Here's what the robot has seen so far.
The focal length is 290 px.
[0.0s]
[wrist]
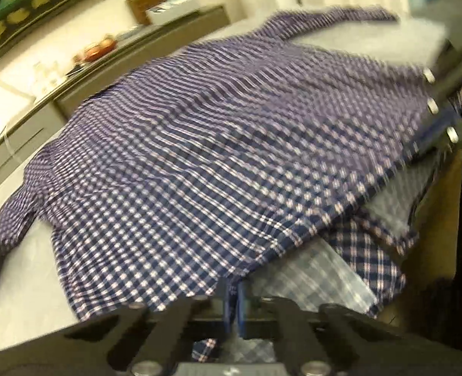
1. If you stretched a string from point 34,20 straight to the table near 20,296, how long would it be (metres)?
Around 1.72 m, point to point.
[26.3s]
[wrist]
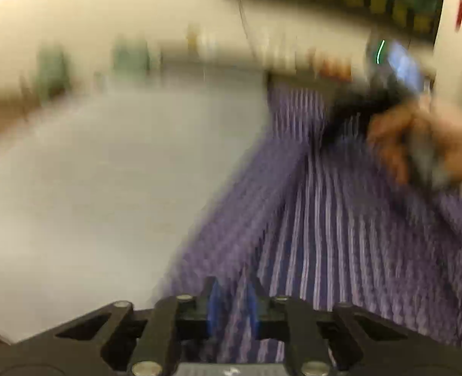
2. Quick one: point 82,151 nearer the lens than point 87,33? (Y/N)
Y
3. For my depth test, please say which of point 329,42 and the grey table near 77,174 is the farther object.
It would be point 329,42.
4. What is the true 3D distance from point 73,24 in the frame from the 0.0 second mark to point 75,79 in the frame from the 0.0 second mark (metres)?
Somewhere around 0.49 m.
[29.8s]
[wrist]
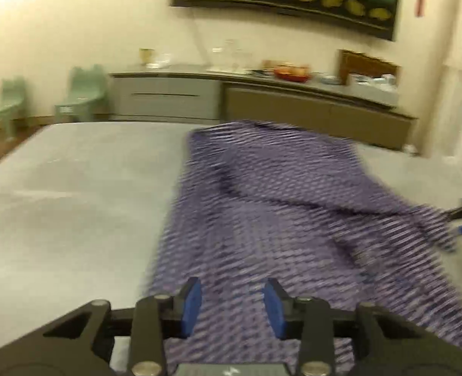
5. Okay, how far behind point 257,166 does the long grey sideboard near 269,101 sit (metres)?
It's 0.99 m deeper.
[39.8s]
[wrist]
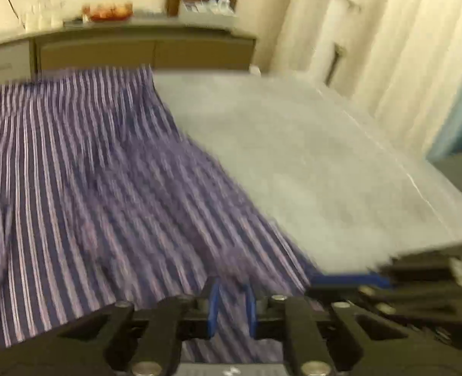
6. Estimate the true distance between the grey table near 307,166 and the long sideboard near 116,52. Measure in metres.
Roughly 1.20 m.
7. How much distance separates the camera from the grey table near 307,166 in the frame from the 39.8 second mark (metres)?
Approximately 0.35 m.
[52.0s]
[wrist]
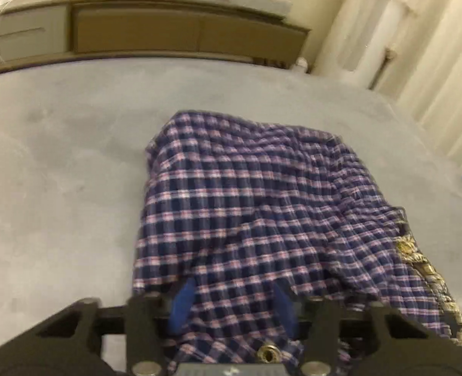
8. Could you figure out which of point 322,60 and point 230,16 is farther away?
I think point 322,60.
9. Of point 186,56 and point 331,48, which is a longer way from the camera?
My answer is point 331,48.
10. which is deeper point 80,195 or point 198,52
It would be point 198,52.
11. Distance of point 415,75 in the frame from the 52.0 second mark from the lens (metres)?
The camera is 1.35 m from point 415,75 in the frame from the 52.0 second mark.
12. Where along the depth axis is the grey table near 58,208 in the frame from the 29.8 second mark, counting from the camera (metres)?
Depth: 0.37 m.
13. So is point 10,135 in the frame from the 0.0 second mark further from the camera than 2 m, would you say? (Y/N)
N
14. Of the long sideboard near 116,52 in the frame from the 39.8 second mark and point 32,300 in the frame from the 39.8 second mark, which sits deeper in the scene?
The long sideboard near 116,52 in the frame from the 39.8 second mark is deeper.
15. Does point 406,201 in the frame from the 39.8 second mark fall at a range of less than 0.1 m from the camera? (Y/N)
N
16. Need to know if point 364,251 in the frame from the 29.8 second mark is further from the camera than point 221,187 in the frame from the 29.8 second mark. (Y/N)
N
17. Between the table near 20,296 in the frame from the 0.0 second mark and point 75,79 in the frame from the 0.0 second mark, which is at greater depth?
My answer is point 75,79 in the frame from the 0.0 second mark.
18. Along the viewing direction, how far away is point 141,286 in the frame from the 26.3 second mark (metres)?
Roughly 0.23 m.
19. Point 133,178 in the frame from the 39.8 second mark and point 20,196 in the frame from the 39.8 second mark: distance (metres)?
approx 0.11 m
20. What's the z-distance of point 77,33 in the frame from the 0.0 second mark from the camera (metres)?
1.46 m or so.
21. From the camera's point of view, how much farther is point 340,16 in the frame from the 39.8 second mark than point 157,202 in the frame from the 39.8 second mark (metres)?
It's 1.20 m deeper.
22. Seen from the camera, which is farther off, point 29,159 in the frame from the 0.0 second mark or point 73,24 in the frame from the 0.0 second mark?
Point 73,24 in the frame from the 0.0 second mark is deeper.
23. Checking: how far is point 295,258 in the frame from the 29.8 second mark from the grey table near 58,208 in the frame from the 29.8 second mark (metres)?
Roughly 0.34 m in a straight line.
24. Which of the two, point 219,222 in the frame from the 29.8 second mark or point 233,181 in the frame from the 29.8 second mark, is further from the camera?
Point 233,181 in the frame from the 29.8 second mark sits farther back.
